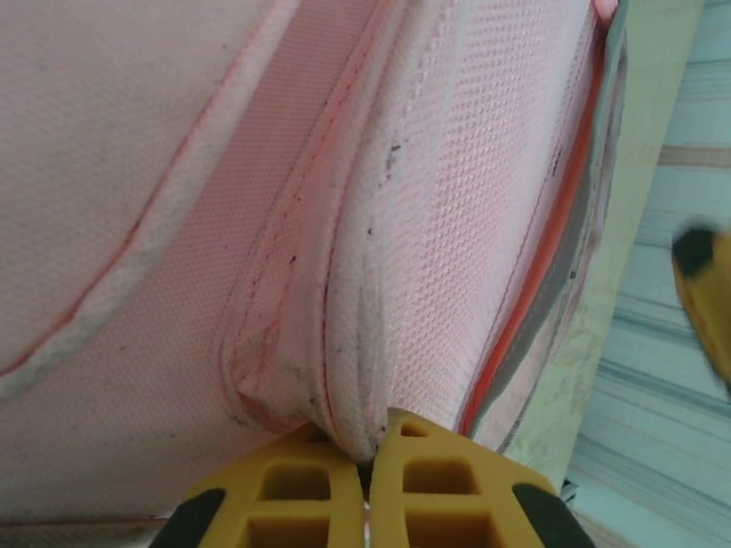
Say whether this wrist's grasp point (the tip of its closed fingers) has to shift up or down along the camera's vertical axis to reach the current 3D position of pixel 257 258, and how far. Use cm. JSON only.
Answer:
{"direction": "up", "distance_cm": 3.6}

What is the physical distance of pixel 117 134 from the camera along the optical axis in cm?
5.8

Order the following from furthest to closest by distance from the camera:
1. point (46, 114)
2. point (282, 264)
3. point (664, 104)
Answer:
point (664, 104) → point (282, 264) → point (46, 114)

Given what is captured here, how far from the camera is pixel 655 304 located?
58.3 cm

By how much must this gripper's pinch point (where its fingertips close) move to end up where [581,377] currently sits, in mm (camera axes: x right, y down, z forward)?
(264, 93, 436)

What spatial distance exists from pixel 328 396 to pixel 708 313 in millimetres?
183

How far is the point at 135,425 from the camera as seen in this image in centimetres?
7.2

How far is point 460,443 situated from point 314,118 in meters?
0.060

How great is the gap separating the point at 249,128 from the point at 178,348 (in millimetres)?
38

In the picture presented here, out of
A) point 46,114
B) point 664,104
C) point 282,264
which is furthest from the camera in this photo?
point 664,104

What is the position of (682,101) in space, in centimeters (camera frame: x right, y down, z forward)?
(42.1, -22.3, 57.6)

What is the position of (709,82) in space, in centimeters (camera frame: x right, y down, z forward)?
(44.1, -23.8, 55.7)

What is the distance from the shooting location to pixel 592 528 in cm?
62.0

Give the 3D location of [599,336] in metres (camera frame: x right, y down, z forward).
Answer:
(0.289, 0.079, 0.536)

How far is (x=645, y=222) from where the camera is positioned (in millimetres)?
596

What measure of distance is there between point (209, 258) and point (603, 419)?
0.688 m

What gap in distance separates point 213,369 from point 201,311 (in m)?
0.011

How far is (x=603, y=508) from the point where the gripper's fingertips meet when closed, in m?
0.685

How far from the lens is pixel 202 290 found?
2.89 inches

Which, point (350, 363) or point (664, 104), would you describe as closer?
point (350, 363)

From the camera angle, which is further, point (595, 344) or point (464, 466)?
point (595, 344)

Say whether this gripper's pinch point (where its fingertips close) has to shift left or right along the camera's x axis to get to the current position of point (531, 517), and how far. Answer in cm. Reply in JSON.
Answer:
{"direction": "right", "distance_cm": 2.1}

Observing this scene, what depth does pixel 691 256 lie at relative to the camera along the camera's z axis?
0.180 metres

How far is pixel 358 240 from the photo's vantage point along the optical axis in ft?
0.207

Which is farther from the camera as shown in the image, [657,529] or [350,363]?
[657,529]

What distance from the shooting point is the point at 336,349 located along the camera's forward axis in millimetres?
63

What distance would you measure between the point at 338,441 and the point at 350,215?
0.036 metres
